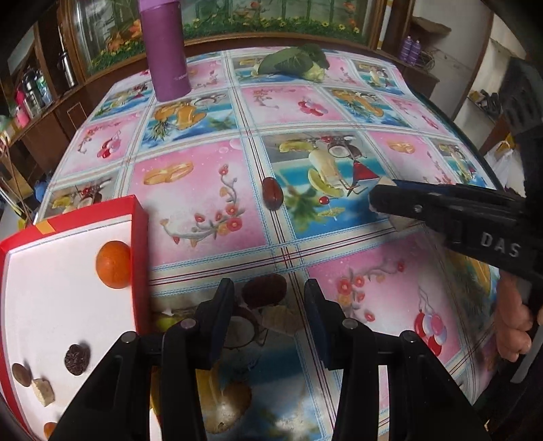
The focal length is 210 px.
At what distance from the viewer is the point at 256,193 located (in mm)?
177

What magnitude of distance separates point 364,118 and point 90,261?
375 millimetres

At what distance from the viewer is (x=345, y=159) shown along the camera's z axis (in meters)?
0.205

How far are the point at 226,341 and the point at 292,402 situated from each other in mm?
61

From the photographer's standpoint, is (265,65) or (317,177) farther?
(265,65)

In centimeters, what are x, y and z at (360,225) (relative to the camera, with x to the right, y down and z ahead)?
(7.7, -0.3, 16.5)

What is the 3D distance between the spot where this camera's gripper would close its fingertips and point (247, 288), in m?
0.017

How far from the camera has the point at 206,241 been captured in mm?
153

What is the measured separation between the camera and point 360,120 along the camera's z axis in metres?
0.252

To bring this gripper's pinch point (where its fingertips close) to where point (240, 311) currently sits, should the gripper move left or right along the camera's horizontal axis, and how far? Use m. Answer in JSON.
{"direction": "left", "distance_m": 0.019}

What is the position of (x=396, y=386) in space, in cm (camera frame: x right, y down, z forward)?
(4.7, 5.8, 5.0)

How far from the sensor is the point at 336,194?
0.591ft

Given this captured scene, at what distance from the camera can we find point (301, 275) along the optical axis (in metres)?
0.143

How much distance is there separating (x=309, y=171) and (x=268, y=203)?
0.059 metres

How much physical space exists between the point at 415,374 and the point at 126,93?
555 millimetres

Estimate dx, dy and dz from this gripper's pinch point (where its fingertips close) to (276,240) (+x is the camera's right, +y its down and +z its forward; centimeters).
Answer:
(0.6, -2.7, 2.6)

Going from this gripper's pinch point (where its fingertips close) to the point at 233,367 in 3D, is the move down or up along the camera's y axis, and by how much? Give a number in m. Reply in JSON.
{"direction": "down", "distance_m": 0.052}

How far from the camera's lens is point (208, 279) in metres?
0.139

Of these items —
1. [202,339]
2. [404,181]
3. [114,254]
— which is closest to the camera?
[202,339]

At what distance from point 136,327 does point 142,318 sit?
12 millimetres

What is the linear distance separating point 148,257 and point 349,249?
15.8 cm

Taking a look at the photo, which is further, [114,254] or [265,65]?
[265,65]

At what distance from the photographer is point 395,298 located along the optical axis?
13.5 cm

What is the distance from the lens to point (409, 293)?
5.38 inches

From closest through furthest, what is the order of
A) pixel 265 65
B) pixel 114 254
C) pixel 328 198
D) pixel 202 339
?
pixel 202 339, pixel 114 254, pixel 328 198, pixel 265 65

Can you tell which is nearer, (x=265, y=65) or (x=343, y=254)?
(x=343, y=254)

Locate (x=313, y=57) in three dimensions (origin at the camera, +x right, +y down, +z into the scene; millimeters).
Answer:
(81, -317, 282)
